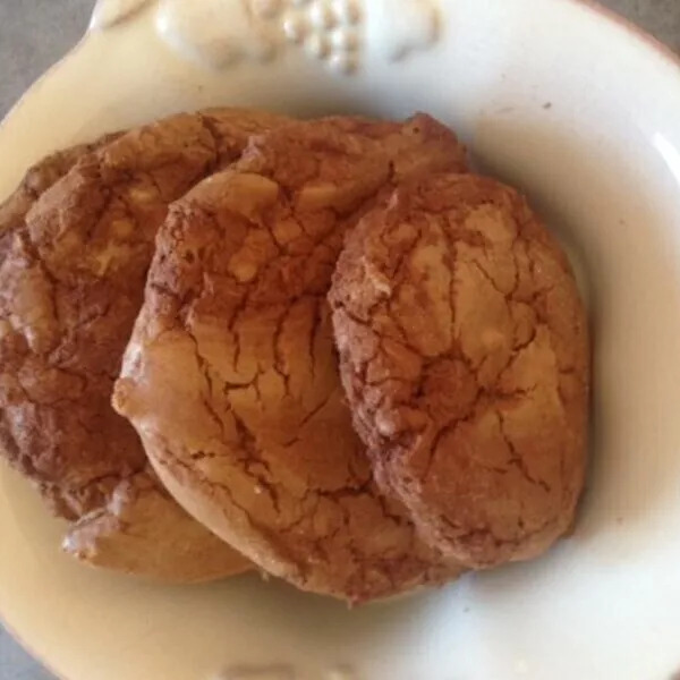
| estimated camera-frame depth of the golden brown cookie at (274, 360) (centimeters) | 32.4 |
